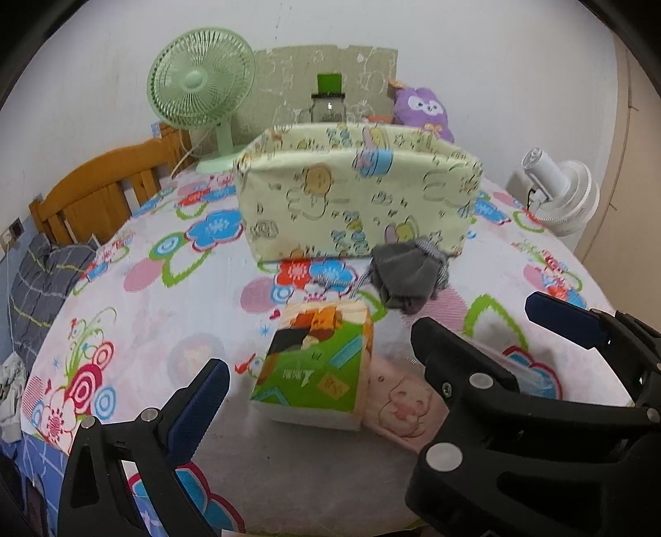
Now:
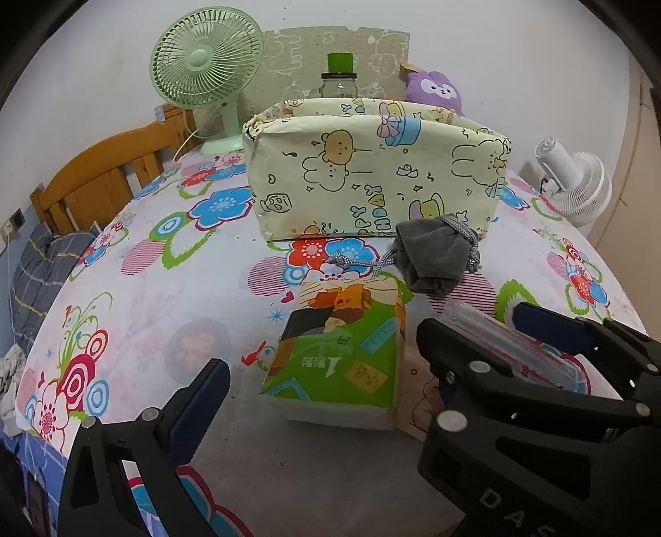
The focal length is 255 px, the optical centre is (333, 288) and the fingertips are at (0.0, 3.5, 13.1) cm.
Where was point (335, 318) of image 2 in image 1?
[311, 336]
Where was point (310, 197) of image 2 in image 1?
[294, 224]
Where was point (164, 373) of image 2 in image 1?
[167, 380]
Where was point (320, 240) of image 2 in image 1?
[305, 261]
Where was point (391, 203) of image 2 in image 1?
[367, 227]
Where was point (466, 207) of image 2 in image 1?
[439, 228]
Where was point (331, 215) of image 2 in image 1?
[314, 239]
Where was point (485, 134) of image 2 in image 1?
[455, 160]
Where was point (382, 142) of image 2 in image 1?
[358, 173]
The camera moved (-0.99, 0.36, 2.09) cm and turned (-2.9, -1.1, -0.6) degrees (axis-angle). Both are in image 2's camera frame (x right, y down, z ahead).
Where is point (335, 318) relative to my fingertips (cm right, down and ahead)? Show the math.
Same point in image 1: (311, 336)
Lens distortion: small
Without the rotation = (311, 336) rotated by (2.9, 1.1, 0.6) degrees = (316, 322)
Parallax in x = 316 − 335 = -19 px
Pixels from centre = 316 − 333 = -17 px
Depth = (focal length × move right − pixels from centre × move ahead) / parallax = (255 × (-0.99) − (-17) × 2.09) / (-19) = (-252.45 − (-35.53)) / (-19) = -216.92 / (-19) = 11.4 cm
Right of the camera = (x − centre x) × depth / focal length = (335 − 333) × 11.4 / 255 = 0.1 cm
Down from the camera = (y − centre y) × depth / focal length = (318 − 288) × 11.4 / 255 = 1.3 cm
From the fingertips = (right, down, depth) − fingertips = (0.1, 1.3, 11.4) − (0.0, 3.5, 13.1) = (0.1, -2.2, -1.7) cm
Would the fingertips close on that exact spot? no
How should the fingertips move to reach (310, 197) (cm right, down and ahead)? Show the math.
Same point in image 1: (294, 224)
Lens distortion: too large to triangulate
Depth by eye ≈ 16.6 cm
Right of the camera ≈ -1.6 cm
Down from the camera ≈ -6.2 cm
From the fingertips = (right, down, depth) − fingertips = (-1.6, -6.2, 16.6) − (0.0, 3.5, 13.1) = (-1.6, -9.7, 3.5) cm
Would the fingertips close on that exact spot? no
